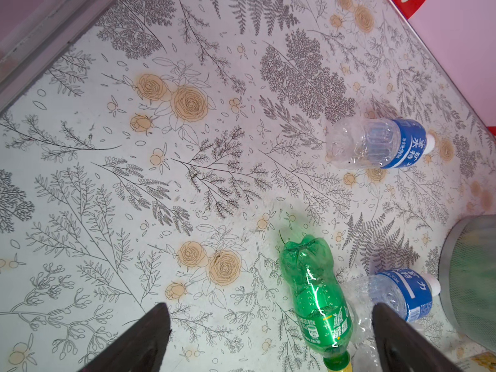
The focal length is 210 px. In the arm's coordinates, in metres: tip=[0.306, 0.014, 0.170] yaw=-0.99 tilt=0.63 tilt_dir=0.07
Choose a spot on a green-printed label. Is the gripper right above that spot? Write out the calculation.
Green-printed label: at (323, 329)
Where the gripper would land: (224, 251)
Offset right in the picture ≈ 0.100 m
Offset up in the picture ≈ -0.075 m
Picture right, in the arm's axes = (cos(yaw), sin(yaw)) = (cos(-0.99), sin(-0.99)) = (0.549, -0.836)
Picture up, in the arm's axes = (-sin(yaw), cos(yaw)) = (0.836, 0.549)
Move = offset right × picture right + offset up × picture up = 0.100 × (0.549, -0.836) + (-0.075) × (0.836, 0.549) = (-0.008, -0.125) m
Target = tip + move = (0.306, 0.014) + (-0.008, -0.125) = (0.298, -0.111) m
Distance to move = √((-0.008)² + (-0.125)²) = 0.125 m
Lined up (within 0.02 m)? 0.125 ≥ 0.02, so no
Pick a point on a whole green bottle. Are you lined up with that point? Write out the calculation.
Whole green bottle: at (321, 310)
Where the gripper would land: (224, 251)
Offset right in the picture ≈ 0.097 m
Offset up in the picture ≈ -0.056 m
Picture right, in the arm's axes = (cos(yaw), sin(yaw)) = (cos(-0.99), sin(-0.99)) = (0.549, -0.836)
Picture up, in the arm's axes = (-sin(yaw), cos(yaw)) = (0.836, 0.549)
Move = offset right × picture right + offset up × picture up = 0.097 × (0.549, -0.836) + (-0.056) × (0.836, 0.549) = (0.006, -0.112) m
Target = tip + move = (0.306, 0.014) + (0.006, -0.112) = (0.312, -0.098) m
Distance to move = √(0.006² + (-0.112)²) = 0.112 m
Lined up (within 0.02 m)? 0.112 ≥ 0.02, so no
